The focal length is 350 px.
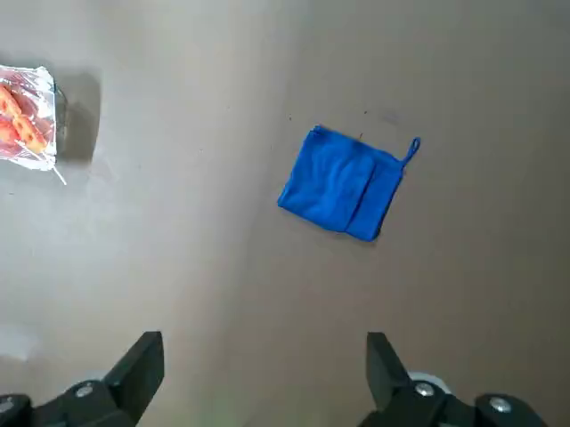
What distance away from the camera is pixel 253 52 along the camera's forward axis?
54.8cm

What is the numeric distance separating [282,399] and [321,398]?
7.1cm

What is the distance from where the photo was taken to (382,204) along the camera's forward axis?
22.52 inches

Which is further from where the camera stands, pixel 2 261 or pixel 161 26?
pixel 2 261

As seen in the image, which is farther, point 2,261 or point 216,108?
point 2,261

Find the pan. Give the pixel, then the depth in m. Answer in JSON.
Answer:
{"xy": [27, 116], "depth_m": 0.545}

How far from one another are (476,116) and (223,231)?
0.46 meters

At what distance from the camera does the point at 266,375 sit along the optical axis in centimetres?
63.1

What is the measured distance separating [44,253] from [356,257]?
21.75 inches

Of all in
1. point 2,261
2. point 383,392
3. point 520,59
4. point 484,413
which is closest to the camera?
point 484,413

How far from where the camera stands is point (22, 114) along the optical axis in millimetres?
545

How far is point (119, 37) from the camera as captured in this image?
0.55 metres

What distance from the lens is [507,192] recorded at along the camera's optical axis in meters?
0.57

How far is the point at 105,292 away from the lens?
61.6 centimetres

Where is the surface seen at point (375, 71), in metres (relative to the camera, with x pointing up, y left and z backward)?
(0.229, -0.142, -0.547)

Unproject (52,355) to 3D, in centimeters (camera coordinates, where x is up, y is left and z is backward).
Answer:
(-26.2, 43.5, -63.8)

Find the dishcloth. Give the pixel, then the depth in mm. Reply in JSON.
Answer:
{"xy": [344, 182], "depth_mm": 564}

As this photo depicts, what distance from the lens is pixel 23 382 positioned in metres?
0.65

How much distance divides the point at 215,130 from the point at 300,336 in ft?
1.28
